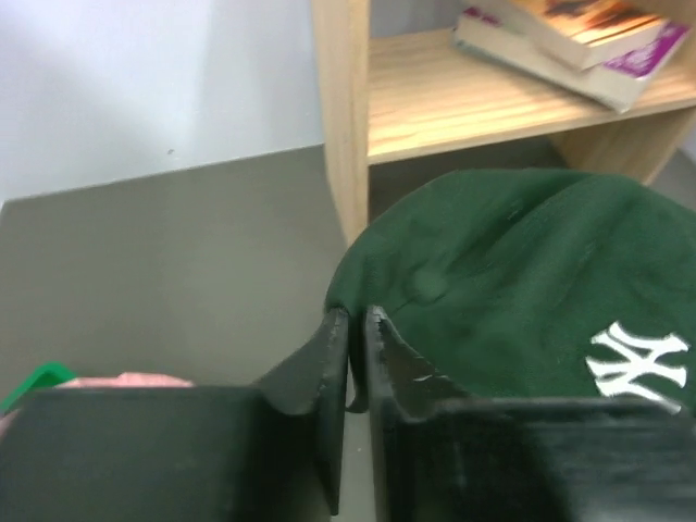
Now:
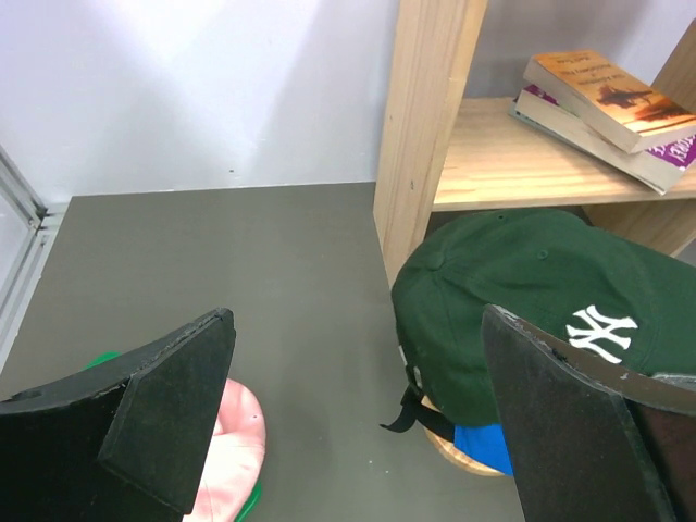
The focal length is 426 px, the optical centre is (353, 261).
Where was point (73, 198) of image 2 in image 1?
[6, 203]
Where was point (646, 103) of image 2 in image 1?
[597, 10]
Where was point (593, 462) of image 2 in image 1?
on the gripper
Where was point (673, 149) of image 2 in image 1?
[631, 59]
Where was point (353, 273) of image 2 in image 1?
[311, 243]
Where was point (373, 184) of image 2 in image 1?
[323, 145]
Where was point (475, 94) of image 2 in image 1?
[417, 29]
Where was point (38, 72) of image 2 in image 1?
out of view
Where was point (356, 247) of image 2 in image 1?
[311, 215]
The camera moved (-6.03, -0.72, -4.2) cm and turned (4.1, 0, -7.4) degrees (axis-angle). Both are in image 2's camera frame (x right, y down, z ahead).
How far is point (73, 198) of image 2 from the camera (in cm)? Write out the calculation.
Match in image 1: (6, 203)
Lens distortion: small
Corrected for the turn = (6, 203) rotated by (-4.1, 0, 7.4) degrees = (18, 190)
Parallax in x = 18 - 73 = -55 px
Pixels from centre = 18 - 353 = -335 px
Depth = (focal length * move right - pixels from centre * move ahead) / parallax = (426 * (-6.03) - (-335) * (-4.2)) / (-55) = (-2568.78 - 1407) / (-55) = -3975.78 / (-55) = 72.3 cm
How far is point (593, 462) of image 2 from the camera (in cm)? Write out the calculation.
Match in image 1: it moves with the camera, so can't triangulate
Depth ~ 7.8 cm
